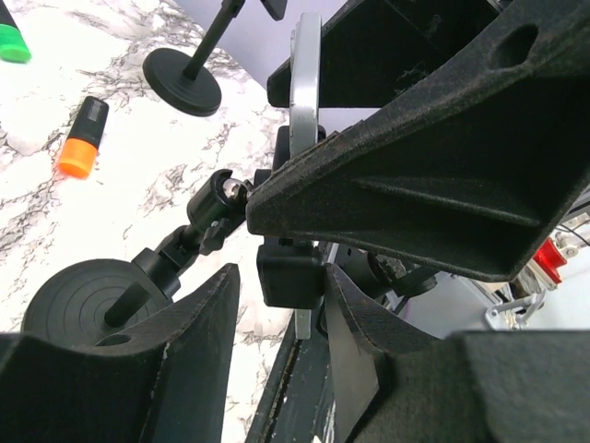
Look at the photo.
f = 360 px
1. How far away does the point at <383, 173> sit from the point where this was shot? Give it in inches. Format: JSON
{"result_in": 3.8}
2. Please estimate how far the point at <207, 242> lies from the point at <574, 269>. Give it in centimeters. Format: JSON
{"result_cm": 307.4}
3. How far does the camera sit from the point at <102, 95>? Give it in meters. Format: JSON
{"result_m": 0.409}
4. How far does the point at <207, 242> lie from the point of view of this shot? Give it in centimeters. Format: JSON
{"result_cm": 16.7}
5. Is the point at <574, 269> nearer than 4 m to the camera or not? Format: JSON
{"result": true}
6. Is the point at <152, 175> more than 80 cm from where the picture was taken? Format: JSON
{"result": false}
